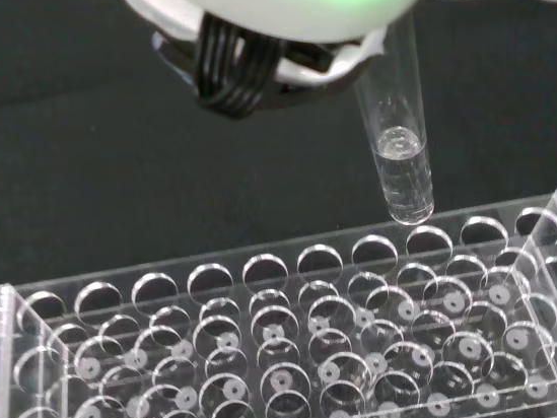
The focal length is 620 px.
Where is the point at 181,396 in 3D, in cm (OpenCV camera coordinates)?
(-4.8, 9.3, 30.5)

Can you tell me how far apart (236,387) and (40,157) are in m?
0.201

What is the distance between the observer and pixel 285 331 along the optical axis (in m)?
0.319

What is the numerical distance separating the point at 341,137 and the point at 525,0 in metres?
0.183

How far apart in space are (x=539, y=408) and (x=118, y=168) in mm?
271

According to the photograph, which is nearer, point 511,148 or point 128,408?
point 128,408

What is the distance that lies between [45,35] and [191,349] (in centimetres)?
27.7

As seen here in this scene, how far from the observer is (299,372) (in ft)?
1.011

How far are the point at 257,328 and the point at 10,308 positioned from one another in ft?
0.390

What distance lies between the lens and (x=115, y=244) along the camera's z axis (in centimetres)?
36.0

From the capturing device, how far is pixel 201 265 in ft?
0.874

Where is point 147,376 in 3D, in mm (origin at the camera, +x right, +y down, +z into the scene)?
(-66, 85, 310)

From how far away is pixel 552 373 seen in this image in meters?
0.303

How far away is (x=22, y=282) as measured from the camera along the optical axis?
34.8 centimetres

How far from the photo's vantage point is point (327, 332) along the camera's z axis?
317 millimetres

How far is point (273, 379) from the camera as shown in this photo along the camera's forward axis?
0.307 meters

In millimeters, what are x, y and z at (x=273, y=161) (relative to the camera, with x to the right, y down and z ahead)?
(-3, -30, 387)

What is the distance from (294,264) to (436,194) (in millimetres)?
134

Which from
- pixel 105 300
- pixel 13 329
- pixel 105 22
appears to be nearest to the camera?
pixel 13 329

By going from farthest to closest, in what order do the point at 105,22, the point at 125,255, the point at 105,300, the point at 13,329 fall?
1. the point at 105,22
2. the point at 125,255
3. the point at 105,300
4. the point at 13,329

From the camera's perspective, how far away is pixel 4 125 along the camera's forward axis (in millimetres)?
413
